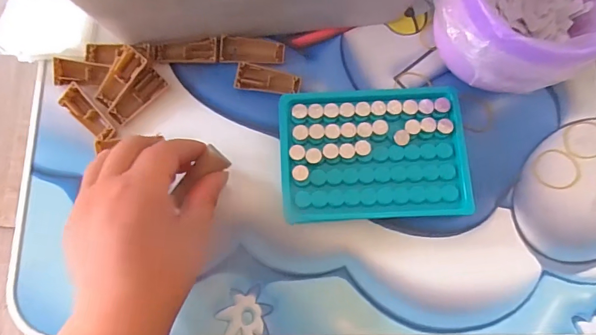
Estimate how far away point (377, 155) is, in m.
0.282
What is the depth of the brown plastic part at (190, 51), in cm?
31.6
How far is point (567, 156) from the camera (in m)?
0.300
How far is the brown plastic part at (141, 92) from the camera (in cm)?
30.6
